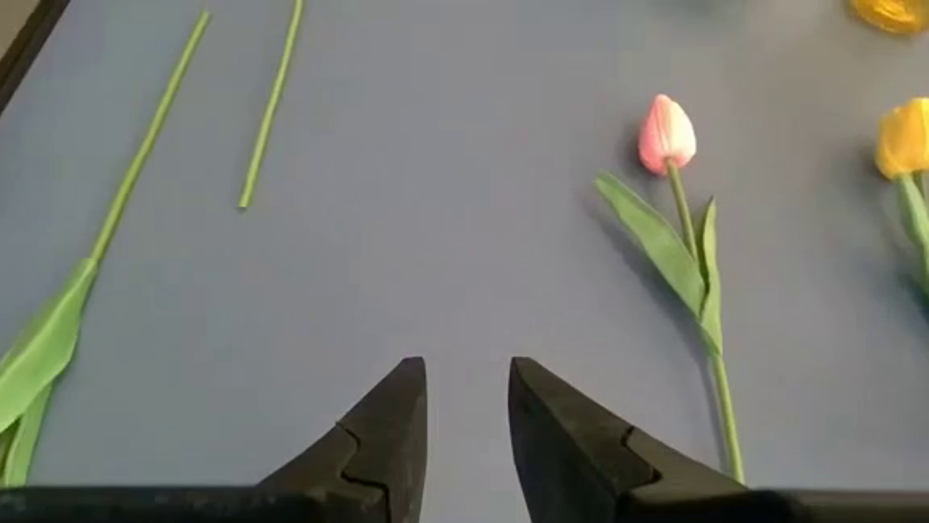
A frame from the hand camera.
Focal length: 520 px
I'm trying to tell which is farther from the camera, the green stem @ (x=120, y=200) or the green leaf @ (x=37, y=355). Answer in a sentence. Measured from the camera, the farther of the green stem @ (x=120, y=200) and the green leaf @ (x=37, y=355) is the green stem.
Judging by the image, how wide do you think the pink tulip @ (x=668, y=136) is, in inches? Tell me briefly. For the pink tulip @ (x=668, y=136), the width is 1.3 inches.
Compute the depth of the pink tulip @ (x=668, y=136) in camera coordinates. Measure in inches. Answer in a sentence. Along the camera's viewing axis, the pink tulip @ (x=668, y=136) is 11.3 inches out.
